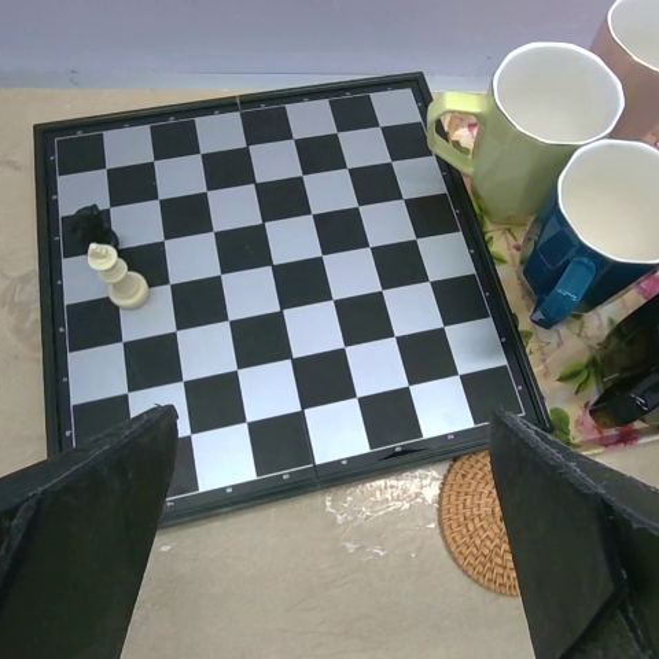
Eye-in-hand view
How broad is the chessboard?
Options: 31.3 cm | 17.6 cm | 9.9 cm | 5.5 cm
31.3 cm
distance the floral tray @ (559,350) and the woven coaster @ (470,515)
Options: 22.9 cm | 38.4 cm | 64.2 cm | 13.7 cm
13.7 cm
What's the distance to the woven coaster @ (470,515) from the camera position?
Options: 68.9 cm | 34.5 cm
34.5 cm
